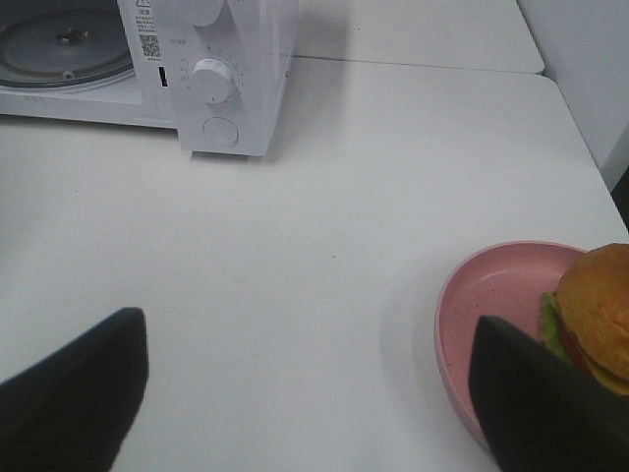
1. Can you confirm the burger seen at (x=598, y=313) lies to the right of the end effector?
yes
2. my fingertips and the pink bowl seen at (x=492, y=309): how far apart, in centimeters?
The gap is 30.7cm.
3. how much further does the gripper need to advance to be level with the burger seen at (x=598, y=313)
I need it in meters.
I'd say 0.161m.
